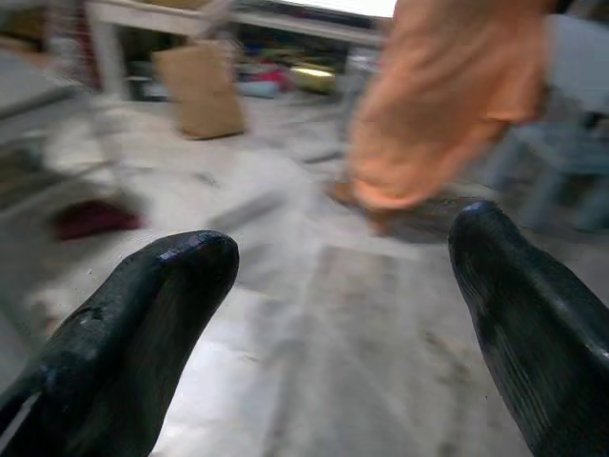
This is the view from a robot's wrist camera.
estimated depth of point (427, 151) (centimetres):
101
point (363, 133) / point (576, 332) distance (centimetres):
104
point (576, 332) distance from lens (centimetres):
6
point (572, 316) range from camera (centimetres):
6
